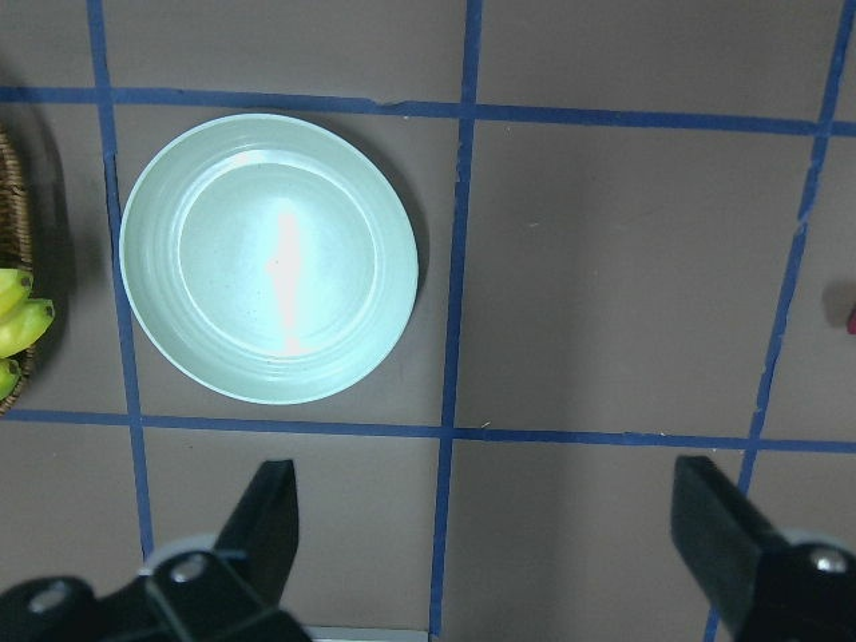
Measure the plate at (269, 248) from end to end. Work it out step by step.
Real span ~ 19.7 cm
Edges: (142, 175), (394, 343)
Span in pixels = sqrt((394 - 142)**2 + (343 - 175)**2) = 303 px
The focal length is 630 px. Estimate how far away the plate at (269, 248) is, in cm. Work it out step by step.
Distance = focal length * real span / span in pixels = 630 * 19.7 / 303 = 41.0 cm
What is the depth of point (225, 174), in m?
0.42
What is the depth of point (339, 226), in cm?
43.1
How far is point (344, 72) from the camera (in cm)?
40.7
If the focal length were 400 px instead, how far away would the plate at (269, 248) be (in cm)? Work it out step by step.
Distance = focal length * real span / span in pixels = 400 * 19.7 / 303 = 26.0 cm
